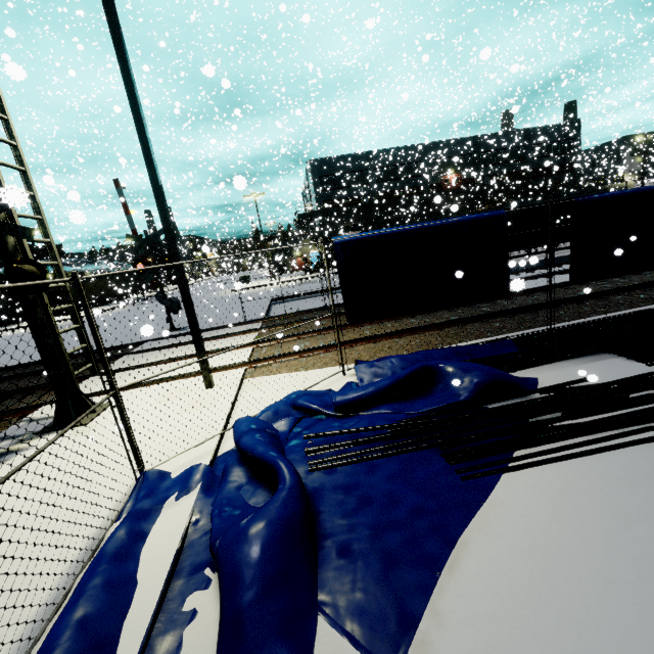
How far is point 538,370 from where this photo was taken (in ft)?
21.2

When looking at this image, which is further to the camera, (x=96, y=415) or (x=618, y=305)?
(x=618, y=305)

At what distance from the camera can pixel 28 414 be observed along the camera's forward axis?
8.73m

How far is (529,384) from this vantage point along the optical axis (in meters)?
5.59

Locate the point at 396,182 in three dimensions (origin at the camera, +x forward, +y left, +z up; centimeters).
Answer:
(4741, -1015, 2096)

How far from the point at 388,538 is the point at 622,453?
312cm

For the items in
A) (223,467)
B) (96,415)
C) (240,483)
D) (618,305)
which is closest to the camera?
(240,483)

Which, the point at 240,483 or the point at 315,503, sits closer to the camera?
the point at 315,503

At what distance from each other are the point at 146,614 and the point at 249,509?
1314mm

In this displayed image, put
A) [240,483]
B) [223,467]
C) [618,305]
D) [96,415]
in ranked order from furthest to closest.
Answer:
[618,305] > [96,415] > [223,467] > [240,483]

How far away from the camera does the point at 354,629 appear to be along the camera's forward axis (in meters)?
2.62

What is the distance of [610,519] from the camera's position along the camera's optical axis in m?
3.20

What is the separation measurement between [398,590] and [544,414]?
3422mm

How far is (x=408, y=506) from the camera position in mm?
3693

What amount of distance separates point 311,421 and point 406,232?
14.6 ft

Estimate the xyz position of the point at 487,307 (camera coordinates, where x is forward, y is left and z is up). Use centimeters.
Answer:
(1130, -556, 69)

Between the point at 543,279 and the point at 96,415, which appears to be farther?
the point at 543,279

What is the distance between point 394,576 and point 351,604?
450 millimetres

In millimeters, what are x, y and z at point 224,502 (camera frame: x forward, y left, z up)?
(4102, 1288, -2198)

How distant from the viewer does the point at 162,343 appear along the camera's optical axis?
14.2 meters

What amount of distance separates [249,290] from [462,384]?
31.9m

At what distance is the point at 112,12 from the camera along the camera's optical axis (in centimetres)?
621

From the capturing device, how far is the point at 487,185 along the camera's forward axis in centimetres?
4581
